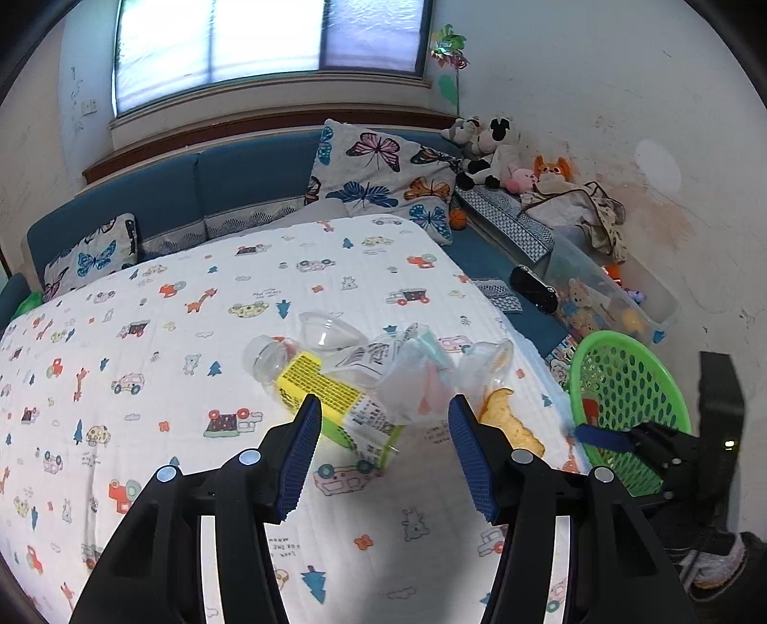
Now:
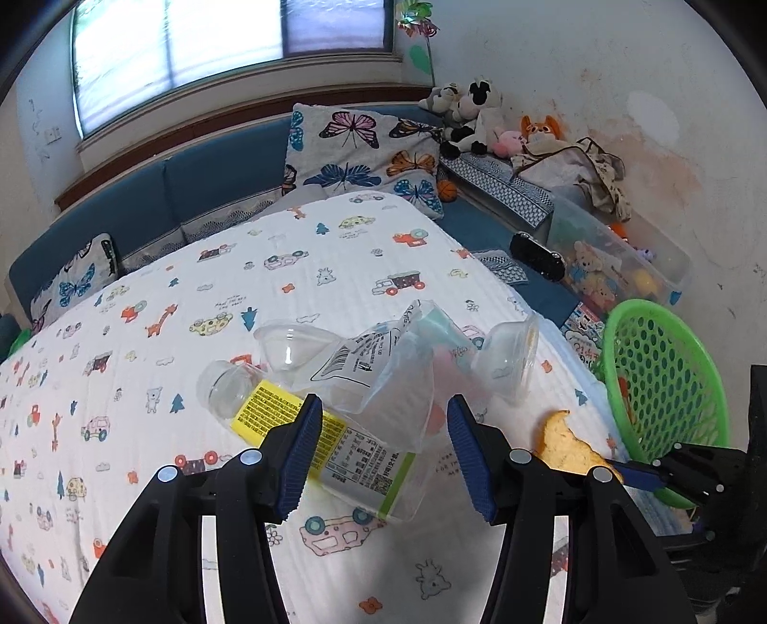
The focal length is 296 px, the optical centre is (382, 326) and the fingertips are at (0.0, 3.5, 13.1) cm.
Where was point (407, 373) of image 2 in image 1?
[407, 370]
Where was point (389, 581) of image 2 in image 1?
[380, 523]
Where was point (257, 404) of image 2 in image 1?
[299, 367]
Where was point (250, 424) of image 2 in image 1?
[293, 380]
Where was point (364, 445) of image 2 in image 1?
[374, 411]
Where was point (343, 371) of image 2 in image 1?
[362, 362]
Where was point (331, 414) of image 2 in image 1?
[352, 386]
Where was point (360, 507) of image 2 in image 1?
[363, 459]
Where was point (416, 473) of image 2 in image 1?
[409, 440]
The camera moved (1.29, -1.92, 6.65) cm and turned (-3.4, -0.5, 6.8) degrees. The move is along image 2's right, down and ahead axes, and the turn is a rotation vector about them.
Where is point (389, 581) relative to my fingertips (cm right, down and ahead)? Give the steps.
In image 1: (380, 523)
Lens distortion: too large to triangulate
Depth by eye ≈ 13.0 cm
Right of the camera ≈ 0.4 cm
Down from the camera ≈ 15.4 cm
From the fingertips = (right, down, depth) − fingertips = (0.4, 15.4, 13.0) − (0.0, 3.5, 13.1) = (0.4, 11.9, -0.1) cm
Between the fingers? no
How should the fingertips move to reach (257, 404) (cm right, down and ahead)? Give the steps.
In image 1: (299, 367)
Lens distortion: too large to triangulate
Depth by eye ≈ 15.3 cm
Right of the camera ≈ -7.1 cm
Down from the camera ≈ 4.4 cm
From the fingertips = (right, down, depth) − fingertips = (-7.1, 4.4, 15.3) − (0.0, 3.5, 13.1) = (-7.1, 0.9, 2.2) cm
Between the fingers? no
